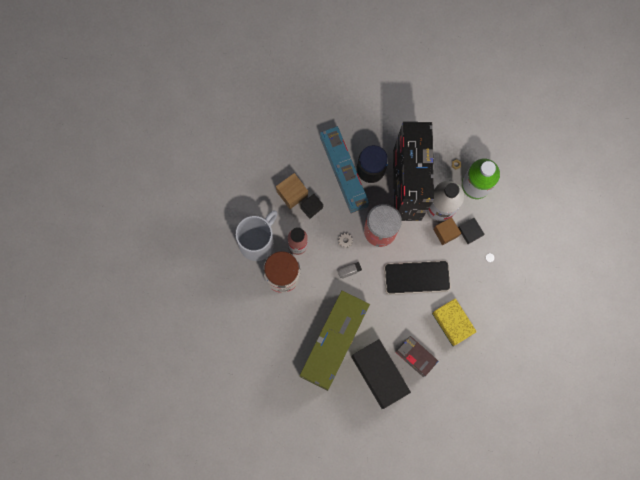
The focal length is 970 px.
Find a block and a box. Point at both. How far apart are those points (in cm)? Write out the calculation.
Block: pixel (311, 206), depth: about 212.0 cm
Box: pixel (417, 356), depth: about 205.7 cm
Difference in the image plane: about 39.3 cm
Depth difference = 212.0 - 205.7 = 6.3 cm
Total distance = sqrt(difference in the image plane^2 + depth difference^2) = sqrt(39.3^2 + 6.3^2) = 39.8 cm
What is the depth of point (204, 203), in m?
2.159
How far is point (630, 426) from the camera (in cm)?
208.4
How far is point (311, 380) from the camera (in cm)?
201.6
